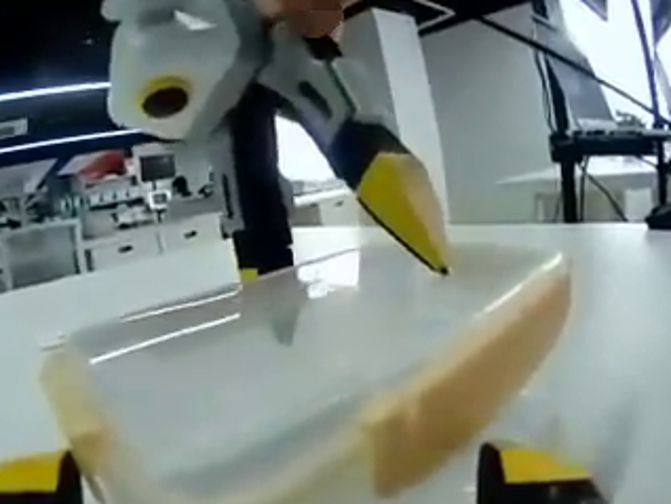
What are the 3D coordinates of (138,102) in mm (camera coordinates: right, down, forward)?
(-97, -76, 198)

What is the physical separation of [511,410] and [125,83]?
0.254 m

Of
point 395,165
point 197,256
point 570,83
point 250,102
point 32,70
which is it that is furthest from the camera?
point 32,70

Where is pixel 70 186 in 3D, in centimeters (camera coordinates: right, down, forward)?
(-332.7, -83.9, 487.7)

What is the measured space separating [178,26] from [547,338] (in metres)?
0.206

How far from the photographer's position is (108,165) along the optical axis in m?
5.140

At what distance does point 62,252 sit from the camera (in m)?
1.914

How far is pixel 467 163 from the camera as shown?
5.186 m

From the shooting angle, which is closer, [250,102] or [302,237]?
[250,102]

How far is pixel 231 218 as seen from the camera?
259 mm

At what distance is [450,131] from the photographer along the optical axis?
5.262m

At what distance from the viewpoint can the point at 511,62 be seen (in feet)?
14.975

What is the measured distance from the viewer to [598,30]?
3.729 metres

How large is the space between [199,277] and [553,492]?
68.8 centimetres

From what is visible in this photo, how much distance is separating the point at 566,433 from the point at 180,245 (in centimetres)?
250.3

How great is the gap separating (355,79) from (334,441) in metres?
0.151

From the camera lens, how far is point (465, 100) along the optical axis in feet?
16.601

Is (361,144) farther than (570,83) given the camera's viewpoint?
No

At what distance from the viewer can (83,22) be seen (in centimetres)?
306.6

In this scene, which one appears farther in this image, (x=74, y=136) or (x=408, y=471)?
(x=74, y=136)

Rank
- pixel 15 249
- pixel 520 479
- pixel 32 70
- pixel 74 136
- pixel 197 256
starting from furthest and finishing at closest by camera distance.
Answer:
pixel 74 136 > pixel 32 70 > pixel 15 249 > pixel 197 256 > pixel 520 479

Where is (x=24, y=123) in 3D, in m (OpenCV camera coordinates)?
(-3.874, -1.657, 4.444)

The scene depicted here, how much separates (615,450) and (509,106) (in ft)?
17.186
